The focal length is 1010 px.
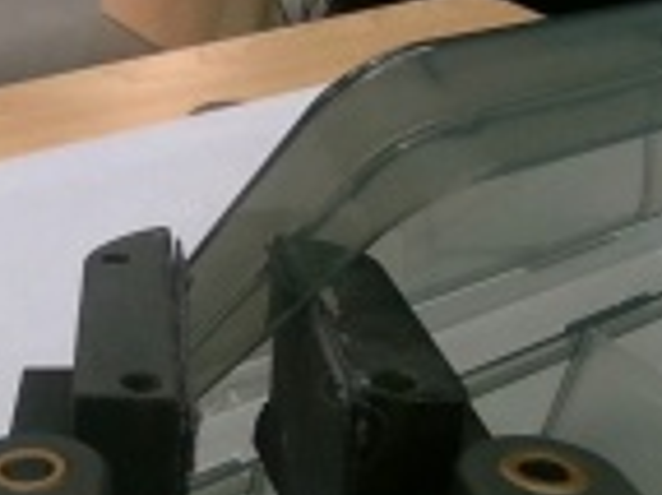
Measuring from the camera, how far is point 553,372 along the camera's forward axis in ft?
0.846

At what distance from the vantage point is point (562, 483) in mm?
75

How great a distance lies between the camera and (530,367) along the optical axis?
0.251 metres

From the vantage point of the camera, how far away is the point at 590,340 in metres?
0.256

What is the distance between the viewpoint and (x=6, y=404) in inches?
10.20

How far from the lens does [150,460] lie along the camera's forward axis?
0.080 metres

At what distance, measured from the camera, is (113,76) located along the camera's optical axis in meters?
0.495

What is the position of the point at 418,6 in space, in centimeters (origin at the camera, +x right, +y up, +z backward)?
(4.8, 14.3, -63.3)

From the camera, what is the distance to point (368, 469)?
0.078 meters

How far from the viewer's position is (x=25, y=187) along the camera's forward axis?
354 mm
